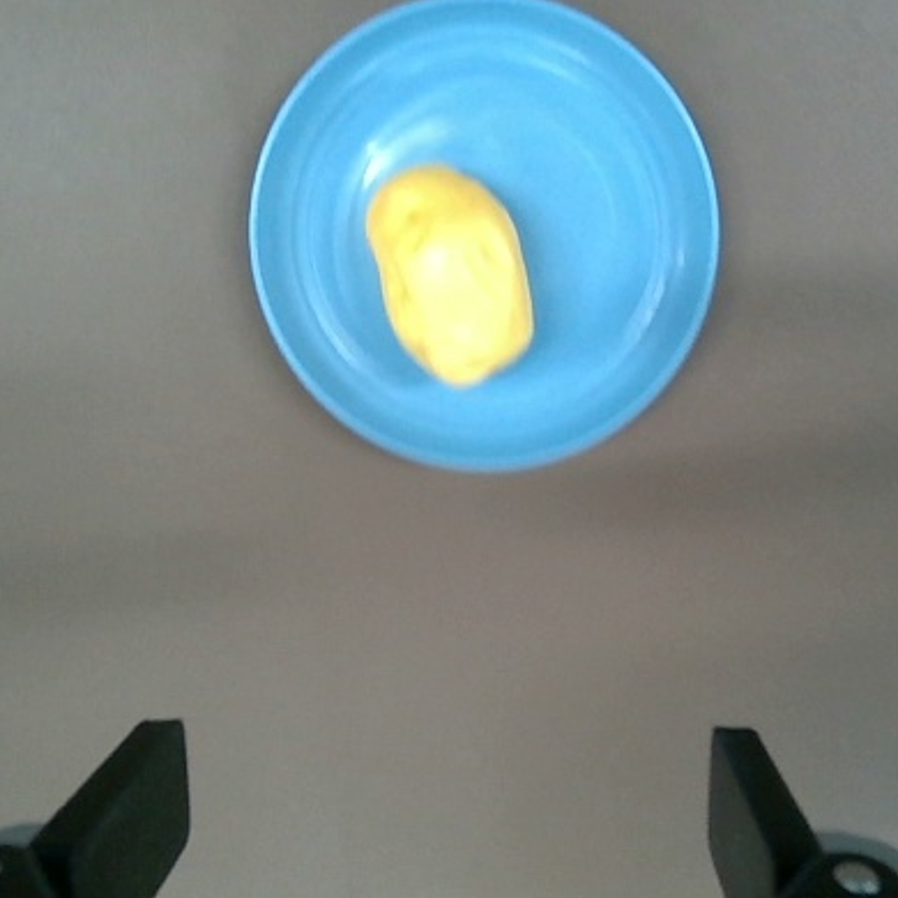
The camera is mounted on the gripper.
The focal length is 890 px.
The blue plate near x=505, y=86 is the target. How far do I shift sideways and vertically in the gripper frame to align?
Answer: Right 0.9 cm, then up 17.6 cm.
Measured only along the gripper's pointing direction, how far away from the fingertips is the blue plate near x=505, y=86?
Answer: 23.5 cm.
